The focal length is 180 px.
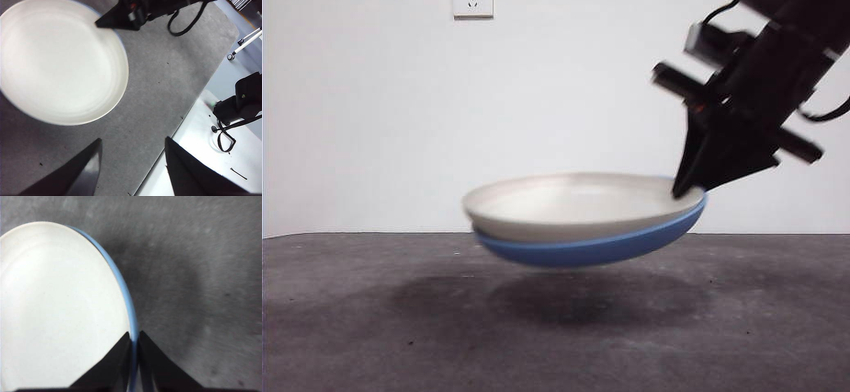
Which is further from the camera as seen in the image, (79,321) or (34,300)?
(34,300)

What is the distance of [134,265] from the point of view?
24.8cm

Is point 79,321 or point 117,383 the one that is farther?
point 79,321

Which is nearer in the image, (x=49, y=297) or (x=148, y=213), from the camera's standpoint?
(x=49, y=297)

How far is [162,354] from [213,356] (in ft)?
0.41

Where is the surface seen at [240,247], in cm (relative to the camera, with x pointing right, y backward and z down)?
(11.8, -20.7, -5.1)

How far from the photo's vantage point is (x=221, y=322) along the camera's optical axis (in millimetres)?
194

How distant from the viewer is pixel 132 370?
4.14 inches

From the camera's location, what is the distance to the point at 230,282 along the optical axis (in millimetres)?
201

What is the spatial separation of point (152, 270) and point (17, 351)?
0.17m

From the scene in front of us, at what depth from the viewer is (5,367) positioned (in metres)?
0.19

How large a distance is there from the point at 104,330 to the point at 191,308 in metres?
0.11

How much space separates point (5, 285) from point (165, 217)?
0.21 metres

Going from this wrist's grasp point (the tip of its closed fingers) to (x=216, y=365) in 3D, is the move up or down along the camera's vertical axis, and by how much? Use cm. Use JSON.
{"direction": "down", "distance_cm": 4.2}

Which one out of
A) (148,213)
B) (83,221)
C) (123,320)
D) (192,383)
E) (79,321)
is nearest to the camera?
(192,383)

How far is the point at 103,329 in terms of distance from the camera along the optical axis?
0.468 feet

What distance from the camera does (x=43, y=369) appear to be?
170 millimetres

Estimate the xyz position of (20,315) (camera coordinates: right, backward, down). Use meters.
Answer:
(-0.116, -0.190, 0.023)

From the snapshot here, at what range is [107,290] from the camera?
0.465 ft

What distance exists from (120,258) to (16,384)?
0.613 feet

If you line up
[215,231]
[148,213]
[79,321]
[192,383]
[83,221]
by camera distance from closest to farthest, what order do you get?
[192,383], [79,321], [215,231], [148,213], [83,221]

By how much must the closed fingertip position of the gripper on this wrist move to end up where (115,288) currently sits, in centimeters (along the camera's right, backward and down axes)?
(-1.5, -1.5, -3.3)

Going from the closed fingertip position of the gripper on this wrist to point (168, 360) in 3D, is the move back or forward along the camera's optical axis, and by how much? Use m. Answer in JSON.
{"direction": "back", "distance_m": 0.038}

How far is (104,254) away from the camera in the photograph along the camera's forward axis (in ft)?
0.42

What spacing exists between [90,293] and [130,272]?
0.348 feet

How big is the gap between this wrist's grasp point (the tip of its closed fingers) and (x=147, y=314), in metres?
0.10

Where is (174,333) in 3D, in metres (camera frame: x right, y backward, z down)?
(0.046, -0.207, 0.045)
